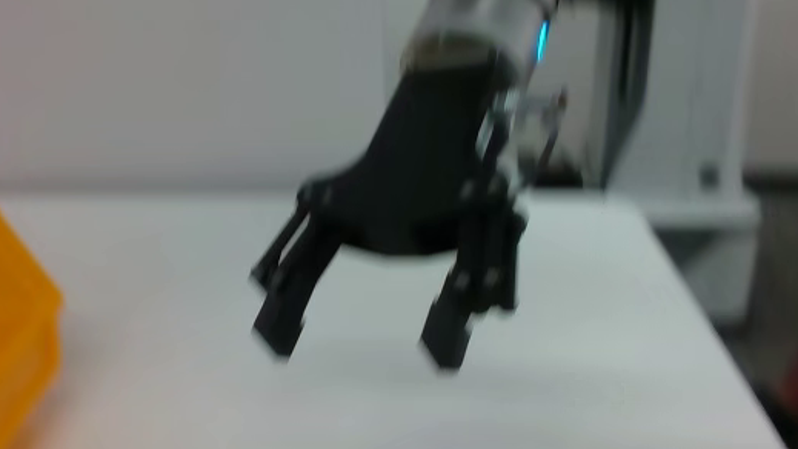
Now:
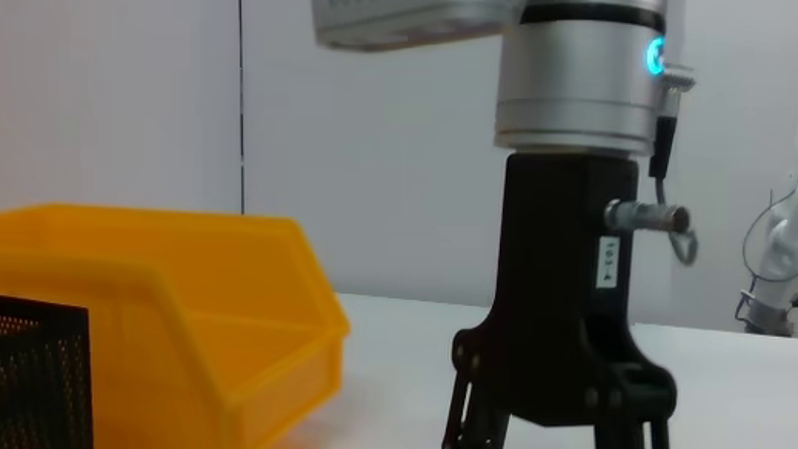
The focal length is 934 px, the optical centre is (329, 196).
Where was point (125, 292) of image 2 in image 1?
out of view
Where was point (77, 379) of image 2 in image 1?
out of view
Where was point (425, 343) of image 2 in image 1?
[148, 251]
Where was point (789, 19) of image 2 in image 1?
out of view
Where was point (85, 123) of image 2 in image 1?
out of view
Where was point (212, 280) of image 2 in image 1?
out of view
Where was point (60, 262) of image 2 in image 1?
out of view
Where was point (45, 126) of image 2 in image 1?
out of view
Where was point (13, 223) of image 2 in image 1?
out of view
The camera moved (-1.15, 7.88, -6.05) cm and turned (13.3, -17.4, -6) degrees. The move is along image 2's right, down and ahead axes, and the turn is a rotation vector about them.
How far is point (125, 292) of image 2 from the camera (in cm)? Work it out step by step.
Same point in image 1: out of view, so can't triangulate
Estimated depth ≈ 42.1 cm
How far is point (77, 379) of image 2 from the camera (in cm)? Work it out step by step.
Same point in image 1: out of view, so can't triangulate
Estimated depth ≈ 36.9 cm
